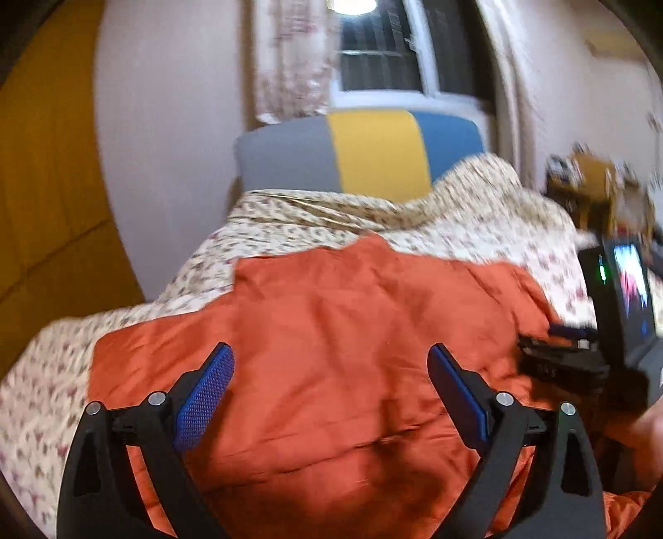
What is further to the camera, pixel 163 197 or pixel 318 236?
pixel 163 197

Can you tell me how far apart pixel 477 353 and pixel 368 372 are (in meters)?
0.10

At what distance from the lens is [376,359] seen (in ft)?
0.71

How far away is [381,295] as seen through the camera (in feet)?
0.96

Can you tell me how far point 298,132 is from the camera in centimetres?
89.8

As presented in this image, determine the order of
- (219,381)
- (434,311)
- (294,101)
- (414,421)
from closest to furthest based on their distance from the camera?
(219,381) → (414,421) → (434,311) → (294,101)

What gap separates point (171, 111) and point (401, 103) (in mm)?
1273

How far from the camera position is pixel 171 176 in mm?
1124

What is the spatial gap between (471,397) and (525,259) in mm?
443

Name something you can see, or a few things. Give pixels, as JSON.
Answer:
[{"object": "lit screen", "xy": [630, 286]}]

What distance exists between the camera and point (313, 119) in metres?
0.92

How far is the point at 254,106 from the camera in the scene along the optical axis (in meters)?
1.03

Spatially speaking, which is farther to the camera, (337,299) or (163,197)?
(163,197)

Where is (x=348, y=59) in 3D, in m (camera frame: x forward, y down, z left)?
(1.123, -1.310, -0.103)

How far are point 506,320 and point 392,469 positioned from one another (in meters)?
0.19

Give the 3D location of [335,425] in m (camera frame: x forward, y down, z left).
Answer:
(0.143, 0.093, -0.002)

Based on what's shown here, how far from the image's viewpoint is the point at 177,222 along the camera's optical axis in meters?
1.25

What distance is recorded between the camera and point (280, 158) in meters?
0.91
